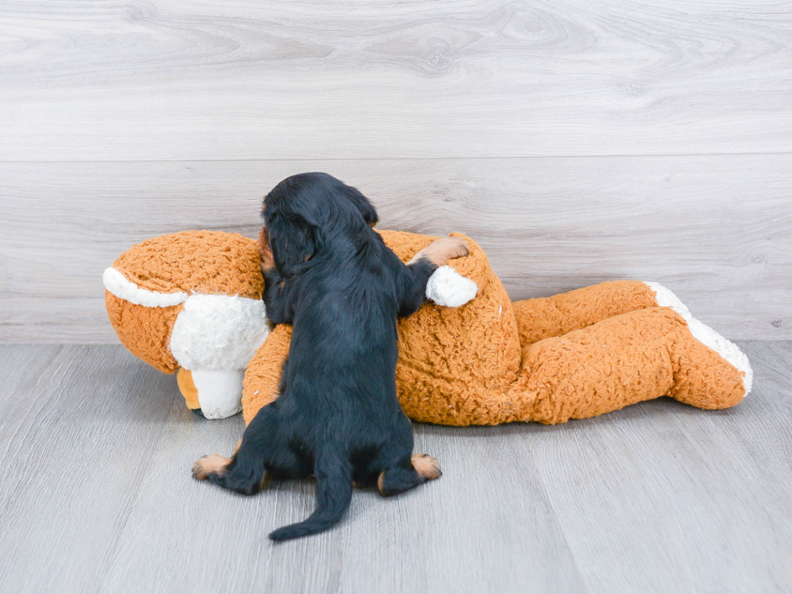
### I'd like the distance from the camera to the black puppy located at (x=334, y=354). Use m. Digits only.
0.785

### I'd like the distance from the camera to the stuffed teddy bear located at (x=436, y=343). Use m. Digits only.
0.876

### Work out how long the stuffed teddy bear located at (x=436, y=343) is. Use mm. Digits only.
627

